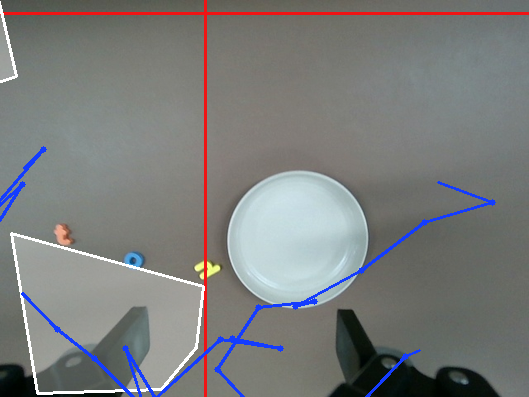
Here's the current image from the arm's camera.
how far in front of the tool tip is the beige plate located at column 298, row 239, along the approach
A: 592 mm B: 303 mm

B

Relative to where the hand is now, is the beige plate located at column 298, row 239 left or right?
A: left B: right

B

